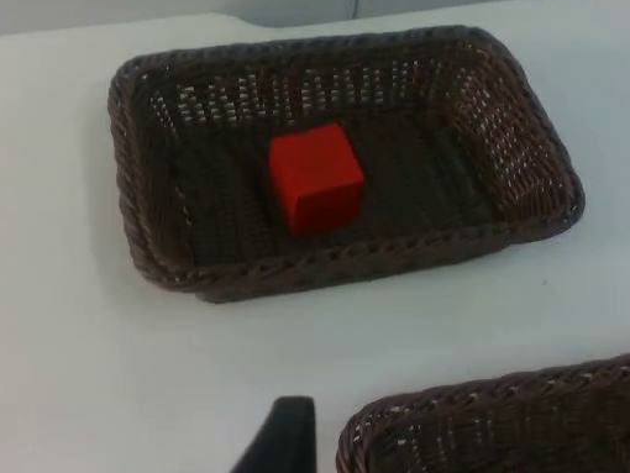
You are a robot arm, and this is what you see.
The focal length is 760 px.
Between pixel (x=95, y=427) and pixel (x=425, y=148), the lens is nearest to pixel (x=95, y=427).
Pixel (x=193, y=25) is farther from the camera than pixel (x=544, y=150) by 136 millimetres.
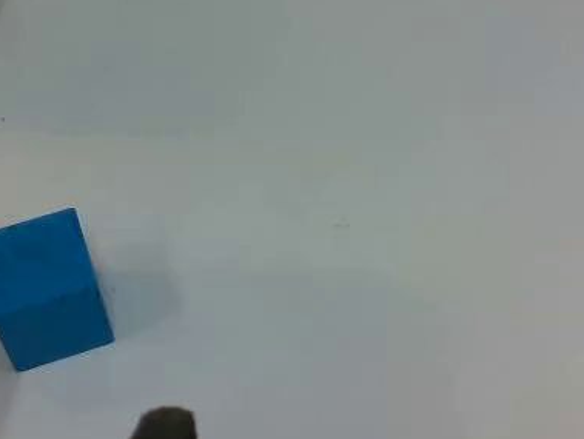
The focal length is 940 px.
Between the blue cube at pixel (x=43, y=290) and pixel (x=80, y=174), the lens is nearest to the blue cube at pixel (x=43, y=290).
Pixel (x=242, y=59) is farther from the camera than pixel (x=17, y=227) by 142 millimetres.
